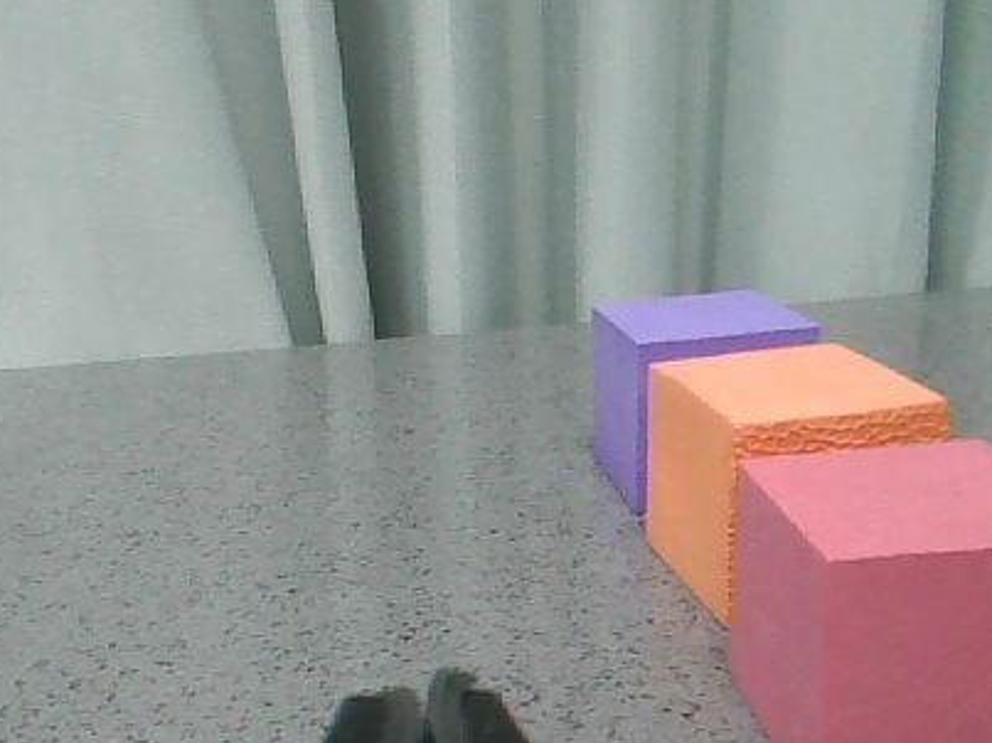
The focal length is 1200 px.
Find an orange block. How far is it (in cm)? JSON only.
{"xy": [729, 409], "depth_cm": 31.6}
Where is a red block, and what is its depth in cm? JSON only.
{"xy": [926, 626], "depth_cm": 23.7}
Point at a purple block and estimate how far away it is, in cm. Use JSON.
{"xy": [638, 335], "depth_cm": 39.5}
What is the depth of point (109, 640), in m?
0.347
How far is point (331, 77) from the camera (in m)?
0.595
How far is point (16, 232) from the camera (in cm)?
62.0
